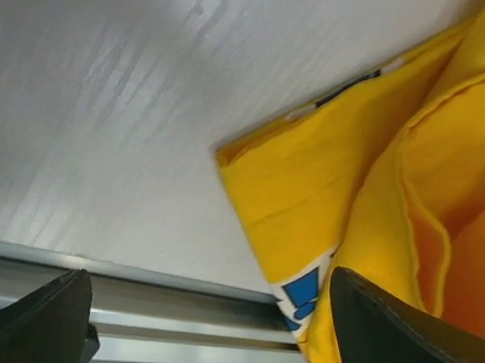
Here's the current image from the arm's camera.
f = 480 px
Measured along the approach axis, the fingertips are short of the cloth at (433, 177) by 0.070m.
